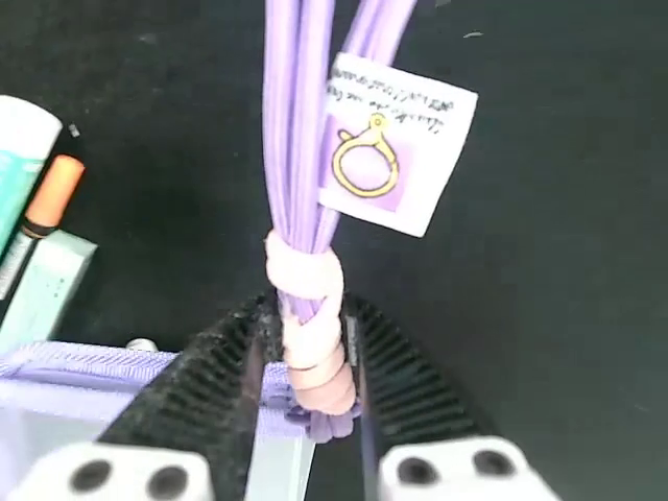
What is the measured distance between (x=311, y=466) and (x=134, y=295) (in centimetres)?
12.5

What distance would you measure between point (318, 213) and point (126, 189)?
0.363ft

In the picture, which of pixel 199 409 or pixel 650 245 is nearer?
pixel 199 409

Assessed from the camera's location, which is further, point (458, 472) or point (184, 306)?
point (184, 306)

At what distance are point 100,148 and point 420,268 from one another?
0.142 metres

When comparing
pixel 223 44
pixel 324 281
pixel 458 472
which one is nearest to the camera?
pixel 458 472

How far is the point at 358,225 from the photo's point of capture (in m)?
0.206

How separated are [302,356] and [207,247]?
3.71 inches

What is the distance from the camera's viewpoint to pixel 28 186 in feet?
0.562

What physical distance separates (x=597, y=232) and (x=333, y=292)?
0.171 m

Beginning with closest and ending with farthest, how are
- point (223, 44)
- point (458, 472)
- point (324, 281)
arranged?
point (458, 472), point (324, 281), point (223, 44)

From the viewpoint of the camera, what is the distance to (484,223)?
0.216 m

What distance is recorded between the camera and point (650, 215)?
231 millimetres

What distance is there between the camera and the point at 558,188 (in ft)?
0.712

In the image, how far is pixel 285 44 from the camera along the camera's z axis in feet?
0.293

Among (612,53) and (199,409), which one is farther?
(612,53)

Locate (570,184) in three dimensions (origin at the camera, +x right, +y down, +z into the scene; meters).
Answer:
(0.111, -0.029, 0.217)

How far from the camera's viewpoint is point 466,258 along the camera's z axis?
220 millimetres

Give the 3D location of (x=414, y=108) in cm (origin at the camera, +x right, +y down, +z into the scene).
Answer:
(1.8, -2.8, 9.7)

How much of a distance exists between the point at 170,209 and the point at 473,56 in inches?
5.37

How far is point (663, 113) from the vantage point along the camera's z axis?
21.4 centimetres

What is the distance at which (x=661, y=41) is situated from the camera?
0.203 m

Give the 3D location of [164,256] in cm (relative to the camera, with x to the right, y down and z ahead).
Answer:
(-6.7, 0.4, 19.6)
